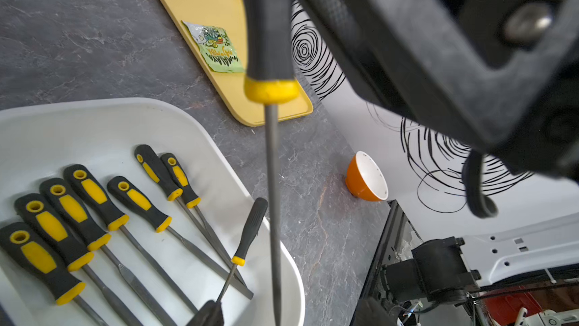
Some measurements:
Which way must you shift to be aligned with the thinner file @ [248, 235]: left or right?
Left, as far as I can tell.
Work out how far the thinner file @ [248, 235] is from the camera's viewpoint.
Looks like 0.209 m.
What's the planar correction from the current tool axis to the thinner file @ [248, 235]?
Shift 0.037 m left and 0.049 m down.
